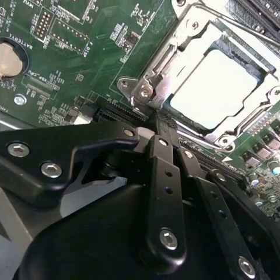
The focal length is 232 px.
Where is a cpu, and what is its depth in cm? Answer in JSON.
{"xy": [217, 87], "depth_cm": 14.2}
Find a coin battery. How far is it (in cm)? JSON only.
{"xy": [5, 58], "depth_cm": 13.1}
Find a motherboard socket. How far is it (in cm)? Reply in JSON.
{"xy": [150, 76], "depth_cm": 14.0}
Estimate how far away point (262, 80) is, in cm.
14.1
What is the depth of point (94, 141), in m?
0.096
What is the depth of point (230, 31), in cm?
12.8
